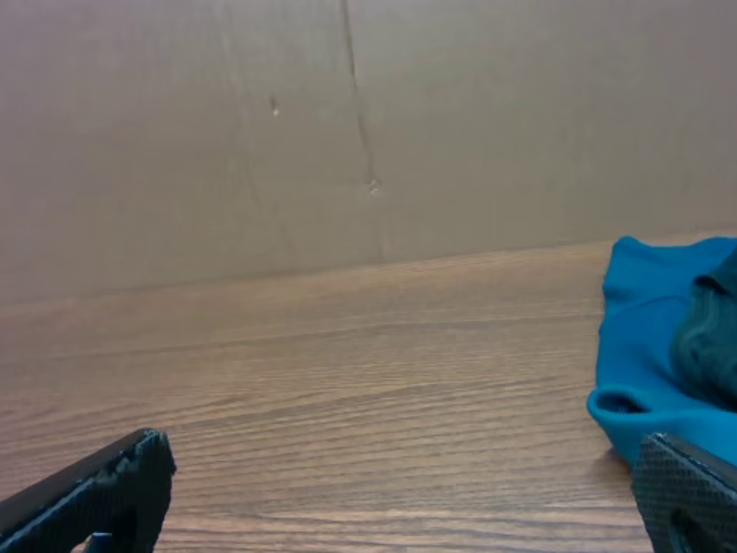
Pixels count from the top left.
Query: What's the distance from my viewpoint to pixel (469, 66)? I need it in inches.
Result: 21.5
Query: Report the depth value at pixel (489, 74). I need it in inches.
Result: 21.5
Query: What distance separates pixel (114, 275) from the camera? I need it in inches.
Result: 28.3
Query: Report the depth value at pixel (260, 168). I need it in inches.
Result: 24.7
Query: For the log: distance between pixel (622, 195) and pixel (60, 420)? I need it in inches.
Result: 24.8
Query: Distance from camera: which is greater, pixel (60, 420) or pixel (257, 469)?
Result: pixel (60, 420)
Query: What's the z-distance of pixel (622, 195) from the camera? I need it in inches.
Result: 22.6
